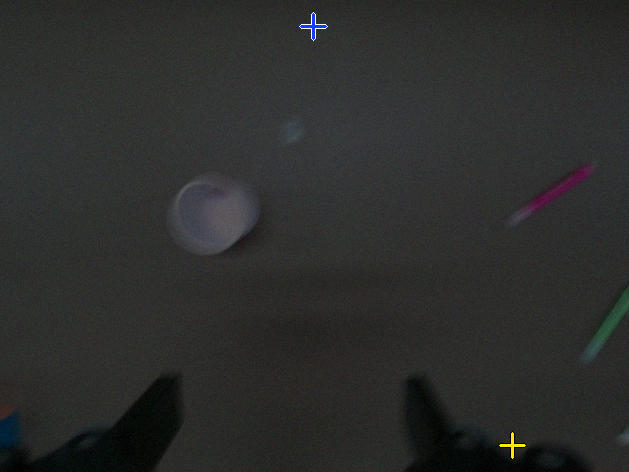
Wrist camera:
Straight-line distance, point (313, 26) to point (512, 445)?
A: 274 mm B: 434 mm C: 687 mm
C
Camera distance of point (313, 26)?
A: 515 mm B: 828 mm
A
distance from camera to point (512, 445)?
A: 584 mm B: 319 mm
A
